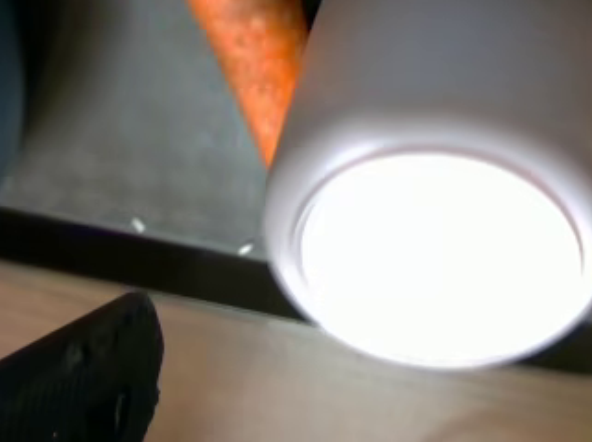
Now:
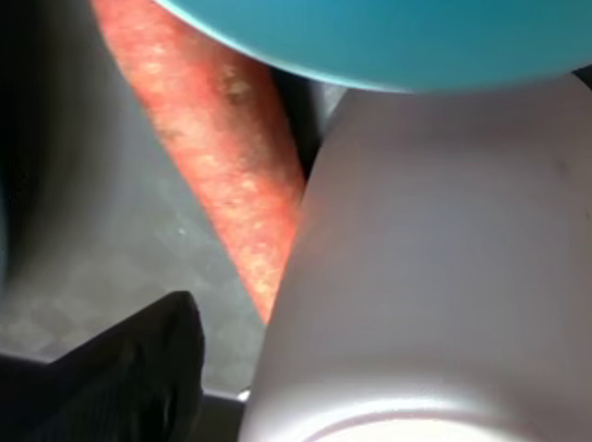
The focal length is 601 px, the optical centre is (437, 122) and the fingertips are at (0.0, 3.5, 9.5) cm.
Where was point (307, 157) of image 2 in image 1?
[310, 11]
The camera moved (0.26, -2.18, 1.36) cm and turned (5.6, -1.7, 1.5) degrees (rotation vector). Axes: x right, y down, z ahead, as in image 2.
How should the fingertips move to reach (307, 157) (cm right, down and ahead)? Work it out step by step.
Same point in image 1: (310, 11)
Lens distortion: small
With the camera's turn undone = (310, 11) rotated by (-5.6, 1.7, -1.5) degrees = (328, 74)
Shift in y = 74 - 157 = -83 px
Pixels from centre = 74 - 122 = -48 px
Depth = (focal length * move down - pixels from centre * move ahead) / shift = (601 * (-2.18) - (-48) * 1.36) / (-83) = (-1310.18 - (-65.28)) / (-83) = -1244.9 / (-83) = 15.0 cm
Right of the camera = (x - centre x) * depth / focal length = (307 - 437) * 15.0 / 601 = -3.2 cm
Down from the camera = (y - centre y) * depth / focal length = (157 - 122) * 15.0 / 601 = 0.9 cm
From the fingertips = (right, down, depth) - fingertips = (-3.2, 0.9, 15.0) - (0.0, 3.5, 9.5) = (-3.2, -2.6, 5.5) cm
Between the fingers? no
